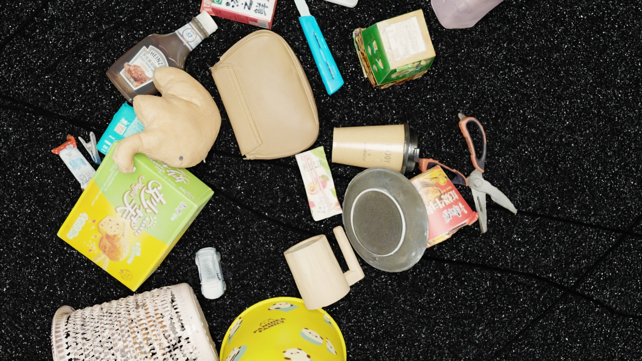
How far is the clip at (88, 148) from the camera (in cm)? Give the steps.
Edge pixels: (80, 137), (99, 164)
Actual size: about 5.7 cm
Size in pixels = sqrt((99 - 80)^2 + (164 - 137)^2) = 33 px
Focal length: about 460 px
Depth = focal length * actual size / size in pixels = 460 * 5.7 / 33 = 79.5 cm
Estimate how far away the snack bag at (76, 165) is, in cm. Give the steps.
Edge pixels: (53, 148), (85, 188)
Actual size: about 8.6 cm
Size in pixels = sqrt((85 - 53)^2 + (188 - 148)^2) = 51 px
Depth = focal length * actual size / size in pixels = 460 * 8.6 / 51 = 77.6 cm
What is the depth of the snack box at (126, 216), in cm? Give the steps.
Edge pixels: (188, 171), (111, 276)
Actual size: about 20.9 cm
Size in pixels = sqrt((188 - 111)^2 + (276 - 171)^2) = 130 px
Depth = focal length * actual size / size in pixels = 460 * 20.9 / 130 = 74.0 cm
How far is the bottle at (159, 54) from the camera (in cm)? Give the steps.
Edge pixels: (118, 91), (210, 15)
Actual size: about 20.0 cm
Size in pixels = sqrt((210 - 118)^2 + (91 - 15)^2) = 119 px
Depth = focal length * actual size / size in pixels = 460 * 20.0 / 119 = 77.3 cm
